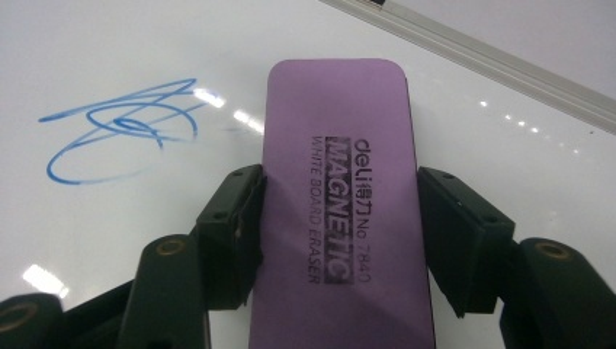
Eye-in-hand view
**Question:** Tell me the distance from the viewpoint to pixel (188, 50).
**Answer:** 5.9 inches.

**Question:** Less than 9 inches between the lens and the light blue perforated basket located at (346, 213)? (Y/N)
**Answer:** Light blue perforated basket not found.

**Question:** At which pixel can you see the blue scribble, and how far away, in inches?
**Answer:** (121, 127), 5.3 inches

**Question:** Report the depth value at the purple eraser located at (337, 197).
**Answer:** 3.5 inches.

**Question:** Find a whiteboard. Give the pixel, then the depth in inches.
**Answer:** (510, 146), 5.4 inches

